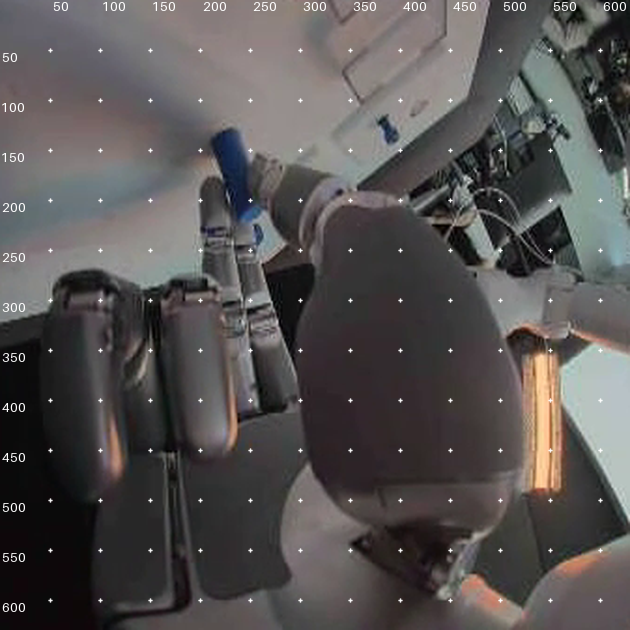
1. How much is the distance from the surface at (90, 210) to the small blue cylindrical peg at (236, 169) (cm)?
9.1 centimetres
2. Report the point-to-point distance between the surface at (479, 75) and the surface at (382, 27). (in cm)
24.2 centimetres
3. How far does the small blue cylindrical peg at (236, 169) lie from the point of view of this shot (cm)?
10.7 centimetres
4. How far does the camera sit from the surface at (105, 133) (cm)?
7.3 centimetres
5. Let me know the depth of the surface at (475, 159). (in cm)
71.4 centimetres
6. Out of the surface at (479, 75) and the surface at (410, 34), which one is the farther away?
the surface at (479, 75)
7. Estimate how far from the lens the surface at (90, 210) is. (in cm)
10.2 centimetres
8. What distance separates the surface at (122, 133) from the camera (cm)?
8.0 centimetres
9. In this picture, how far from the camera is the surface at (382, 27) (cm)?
8.7 centimetres
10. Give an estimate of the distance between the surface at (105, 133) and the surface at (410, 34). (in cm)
16.1 centimetres
